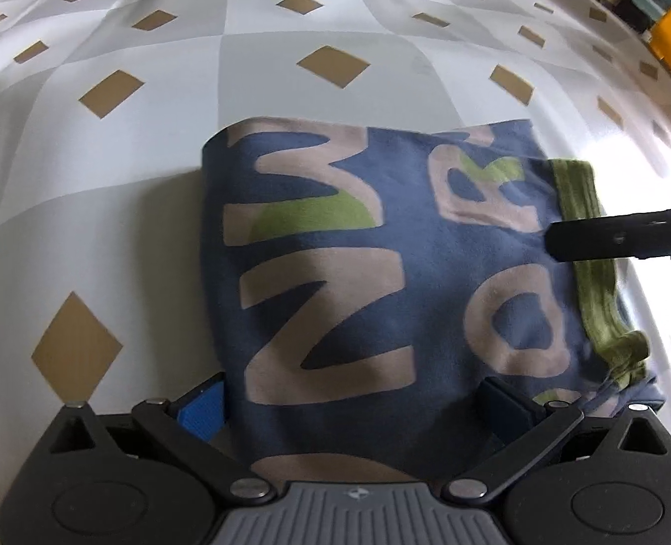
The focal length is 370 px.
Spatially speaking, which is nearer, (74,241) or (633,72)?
(74,241)

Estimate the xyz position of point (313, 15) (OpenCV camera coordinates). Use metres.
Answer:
(-0.029, -0.288, 0.342)

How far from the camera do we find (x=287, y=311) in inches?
5.69

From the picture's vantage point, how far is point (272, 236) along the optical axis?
15.1 centimetres

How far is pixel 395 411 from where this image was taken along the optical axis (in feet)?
0.427

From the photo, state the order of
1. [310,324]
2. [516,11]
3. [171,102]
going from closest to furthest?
1. [310,324]
2. [171,102]
3. [516,11]

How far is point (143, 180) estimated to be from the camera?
188 millimetres

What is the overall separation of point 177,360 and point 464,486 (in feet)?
0.445

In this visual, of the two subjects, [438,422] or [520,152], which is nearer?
[438,422]

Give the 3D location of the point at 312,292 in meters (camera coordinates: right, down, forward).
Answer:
(-0.009, 0.008, 0.144)

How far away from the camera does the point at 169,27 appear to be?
1.011 ft

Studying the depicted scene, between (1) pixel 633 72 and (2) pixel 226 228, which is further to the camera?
(1) pixel 633 72

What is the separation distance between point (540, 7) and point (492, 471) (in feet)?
2.785

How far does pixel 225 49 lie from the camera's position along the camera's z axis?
0.815 feet

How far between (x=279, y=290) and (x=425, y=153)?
112 mm

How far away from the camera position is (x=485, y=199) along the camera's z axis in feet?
0.622

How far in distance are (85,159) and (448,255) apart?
22.2 cm

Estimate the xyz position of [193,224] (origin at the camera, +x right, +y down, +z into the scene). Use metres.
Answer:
(-0.074, -0.025, 0.182)

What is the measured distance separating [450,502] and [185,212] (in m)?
0.179

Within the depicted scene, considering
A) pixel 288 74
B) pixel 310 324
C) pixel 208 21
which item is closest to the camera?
pixel 310 324

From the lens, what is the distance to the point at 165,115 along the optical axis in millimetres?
210

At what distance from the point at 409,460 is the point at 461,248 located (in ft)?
0.331

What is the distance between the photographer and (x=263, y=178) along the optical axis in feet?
0.520
